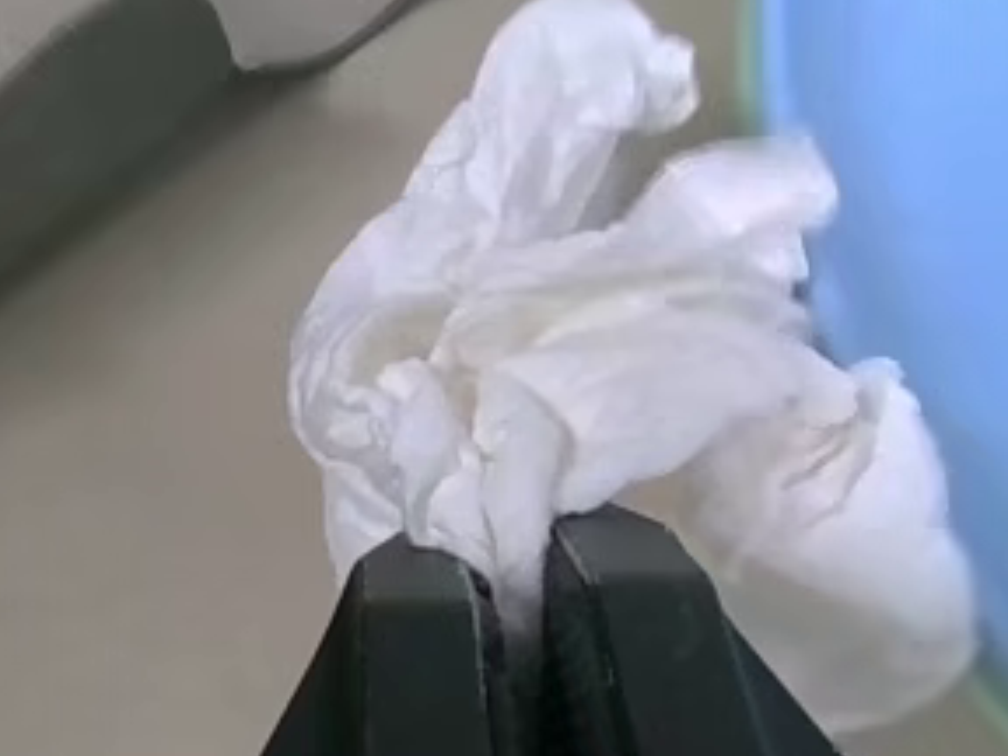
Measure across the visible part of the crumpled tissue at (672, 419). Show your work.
Real span ≈ 5.5 cm
Edges: (381, 212), (978, 636)
Span in pixels = √((978 − 381)² + (636 − 212)²) = 732 px
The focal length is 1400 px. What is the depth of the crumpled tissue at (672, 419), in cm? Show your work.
Distance from the camera = focal length × real span ÷ span in pixels = 1400 × 5.5 ÷ 732 = 10.5 cm
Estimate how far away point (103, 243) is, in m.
0.15
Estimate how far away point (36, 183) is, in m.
0.15
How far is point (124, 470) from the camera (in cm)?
14.6
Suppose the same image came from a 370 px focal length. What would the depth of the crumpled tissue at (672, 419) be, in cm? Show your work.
Distance from the camera = focal length × real span ÷ span in pixels = 370 × 5.5 ÷ 732 = 2.8 cm
